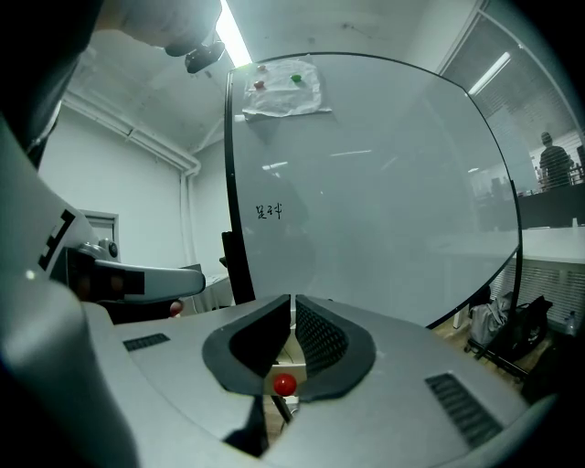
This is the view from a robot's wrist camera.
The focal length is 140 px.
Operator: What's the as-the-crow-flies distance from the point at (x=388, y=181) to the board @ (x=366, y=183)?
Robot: That's roughly 4.9 cm.
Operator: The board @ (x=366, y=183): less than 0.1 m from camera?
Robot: Nope.
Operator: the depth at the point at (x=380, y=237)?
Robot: I'd estimate 23.4 cm.
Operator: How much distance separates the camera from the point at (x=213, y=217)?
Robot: The point at (x=213, y=217) sits about 231.0 cm away.
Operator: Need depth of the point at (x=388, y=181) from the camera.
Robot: About 23.6 cm.
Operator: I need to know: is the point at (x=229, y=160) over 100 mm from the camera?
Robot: Yep.
